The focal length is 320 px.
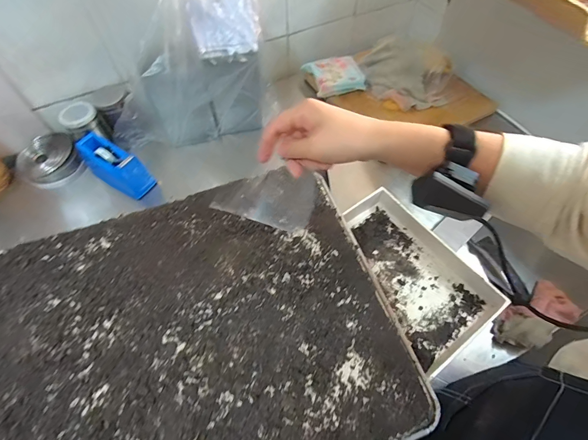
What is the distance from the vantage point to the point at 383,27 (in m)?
0.899

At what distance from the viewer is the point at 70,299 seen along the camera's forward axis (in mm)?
371

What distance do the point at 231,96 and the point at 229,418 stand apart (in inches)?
22.61

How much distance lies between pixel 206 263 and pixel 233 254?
3.5 centimetres

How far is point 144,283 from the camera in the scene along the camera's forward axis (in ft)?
1.248

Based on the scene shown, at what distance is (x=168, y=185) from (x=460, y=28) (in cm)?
86.9

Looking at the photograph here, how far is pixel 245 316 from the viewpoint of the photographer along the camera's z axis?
356 millimetres

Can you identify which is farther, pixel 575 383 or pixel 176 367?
pixel 176 367

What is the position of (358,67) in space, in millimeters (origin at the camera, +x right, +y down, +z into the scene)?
(161, -380, 788)

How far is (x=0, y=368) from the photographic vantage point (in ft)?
1.094

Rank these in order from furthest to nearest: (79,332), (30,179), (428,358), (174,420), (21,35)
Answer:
(30,179) > (21,35) > (428,358) > (79,332) > (174,420)

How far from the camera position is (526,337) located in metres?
0.481

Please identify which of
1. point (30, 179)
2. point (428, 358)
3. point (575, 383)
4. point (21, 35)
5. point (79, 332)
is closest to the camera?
point (575, 383)

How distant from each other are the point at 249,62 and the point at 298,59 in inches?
11.96

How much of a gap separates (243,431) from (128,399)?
0.121 metres

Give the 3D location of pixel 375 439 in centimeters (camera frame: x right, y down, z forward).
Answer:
(7.6, 20.7, 29.7)

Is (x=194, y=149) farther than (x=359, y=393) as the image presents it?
Yes

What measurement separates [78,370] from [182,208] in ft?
0.702

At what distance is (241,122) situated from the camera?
0.735 m

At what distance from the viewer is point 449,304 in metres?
0.532

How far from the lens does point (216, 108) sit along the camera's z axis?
67.7 cm

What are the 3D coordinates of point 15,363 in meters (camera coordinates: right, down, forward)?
(-0.297, 0.153, 0.337)

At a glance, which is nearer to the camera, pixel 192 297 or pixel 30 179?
pixel 192 297
